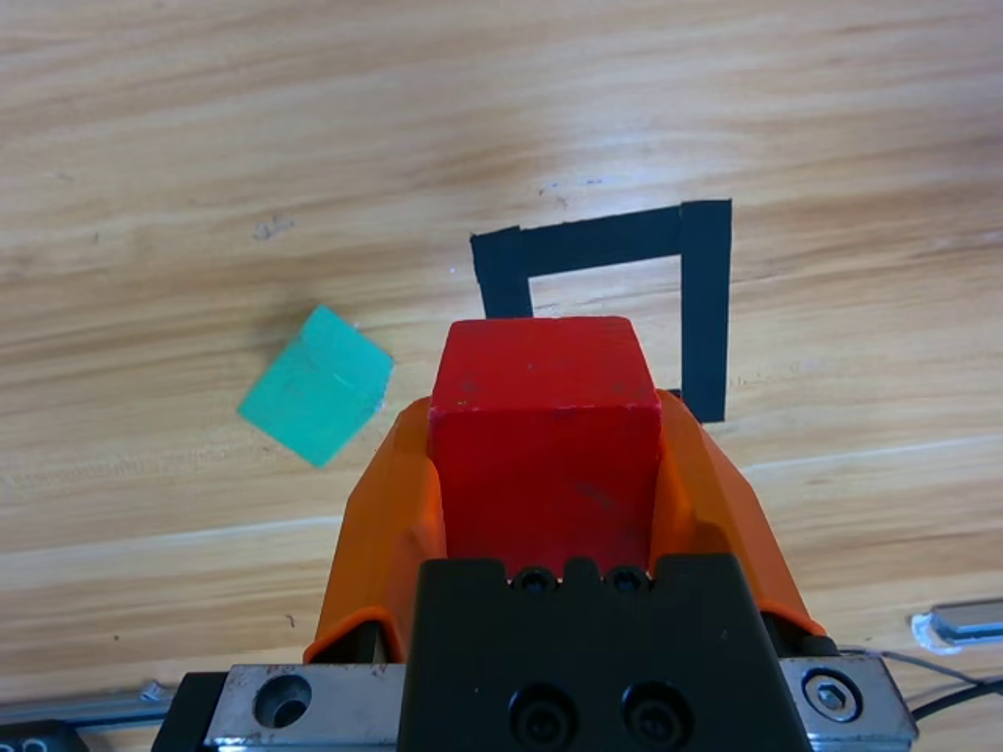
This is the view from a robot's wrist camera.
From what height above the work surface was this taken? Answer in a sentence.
The camera is at 0.243 meters.
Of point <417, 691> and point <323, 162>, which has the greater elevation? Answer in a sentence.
It's point <417, 691>.
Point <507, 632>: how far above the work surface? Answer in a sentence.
Its height is 0.197 meters.
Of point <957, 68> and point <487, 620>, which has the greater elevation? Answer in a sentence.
It's point <487, 620>.
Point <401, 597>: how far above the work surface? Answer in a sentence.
It's 0.180 meters up.
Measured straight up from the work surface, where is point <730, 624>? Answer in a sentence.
It's 0.197 meters up.
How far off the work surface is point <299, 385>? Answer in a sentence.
It's 0.041 meters up.
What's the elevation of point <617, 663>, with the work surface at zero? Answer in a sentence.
It's 0.202 meters up.
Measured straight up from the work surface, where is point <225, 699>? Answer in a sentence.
Its height is 0.196 meters.
